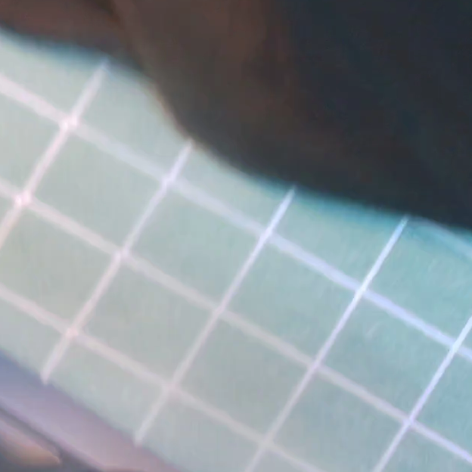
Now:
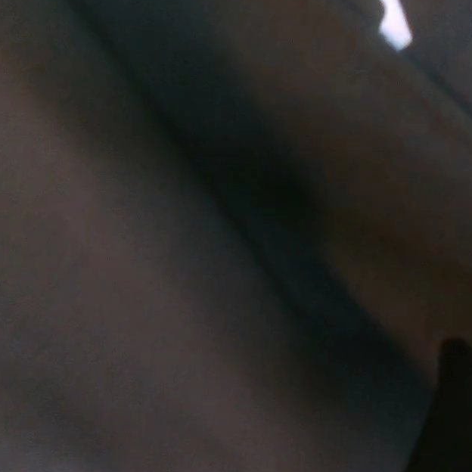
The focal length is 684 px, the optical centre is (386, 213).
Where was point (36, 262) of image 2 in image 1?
[444, 39]
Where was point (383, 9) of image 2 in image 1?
out of view
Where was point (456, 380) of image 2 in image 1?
on the gripper
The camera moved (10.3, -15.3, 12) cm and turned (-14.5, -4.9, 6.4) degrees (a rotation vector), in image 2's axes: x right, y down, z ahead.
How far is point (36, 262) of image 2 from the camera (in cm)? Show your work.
Same point in image 1: (444, 39)
Lens distortion: small
Corrected for the turn = (444, 39) rotated by (14.5, 4.9, -6.4) degrees = (480, -175)
Shift in x = 480 - 36 = 444 px
Pixels from centre = 480 - 386 = 94 px
Depth = (focal length * move right - pixels from centre * move ahead) / shift = (684 * 10.3 - 94 * 12) / 444 = (7045.2 - 1128) / 444 = 5917.2 / 444 = 13.3 cm
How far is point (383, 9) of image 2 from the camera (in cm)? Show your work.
Same point in image 1: out of view, so can't triangulate
Depth: about 12.6 cm
